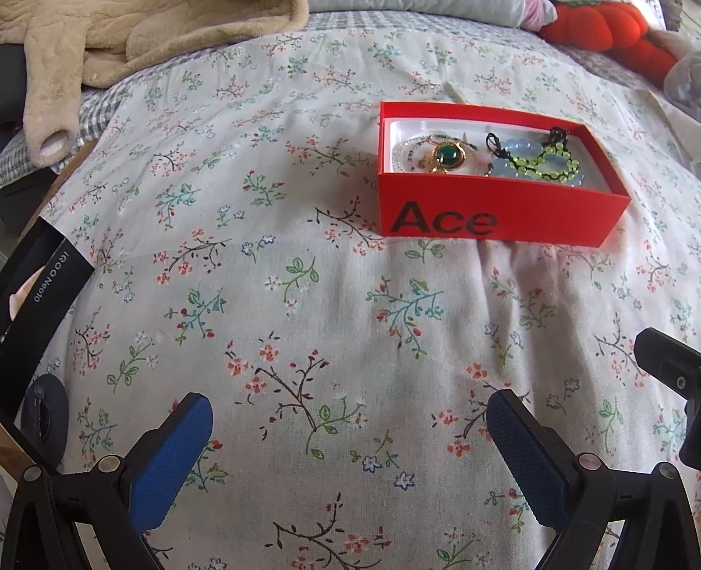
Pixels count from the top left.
Camera distance of the spot at (407, 100)?

Around 33.7 cm

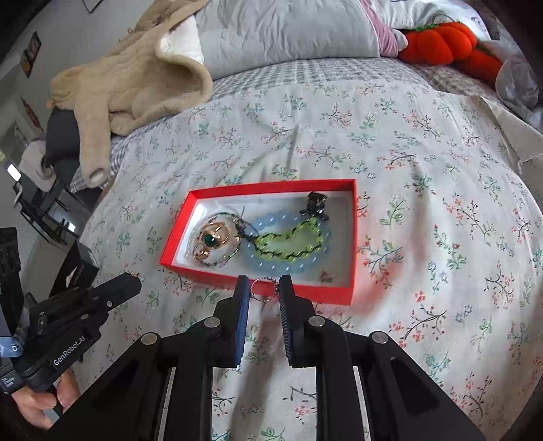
Camera distance of the spot at (308, 83)?

Around 33.6 cm

